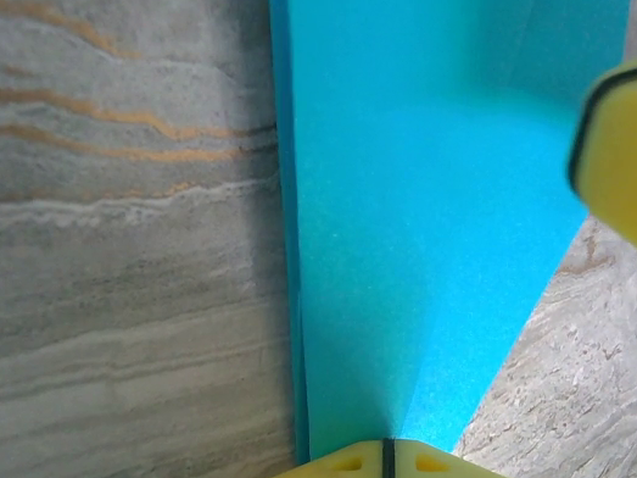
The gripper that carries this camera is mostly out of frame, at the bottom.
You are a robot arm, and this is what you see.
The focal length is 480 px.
[request] Where is the paper near x=424, y=238 left-right relative to the gripper fingers, and how far?
[reply] 0.6 centimetres to the right.
[request] how far do I still have to push forward to be even with the paper near x=424, y=238
[reply] 1.3 centimetres.
